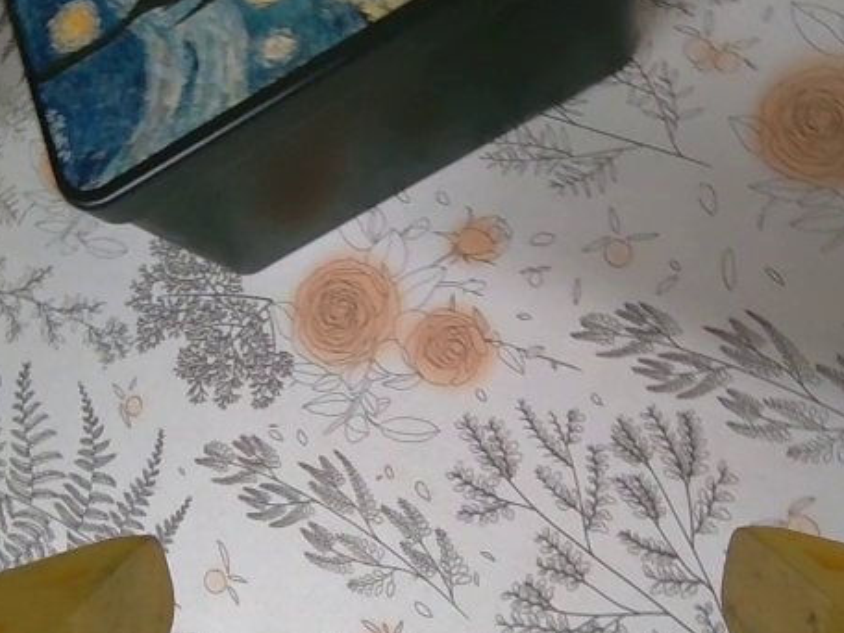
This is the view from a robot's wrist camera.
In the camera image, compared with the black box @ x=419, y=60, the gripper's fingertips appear lower.
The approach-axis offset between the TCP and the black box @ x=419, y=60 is 136 mm.
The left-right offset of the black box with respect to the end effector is 5 mm to the left.
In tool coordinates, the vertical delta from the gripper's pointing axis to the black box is 45 mm up.
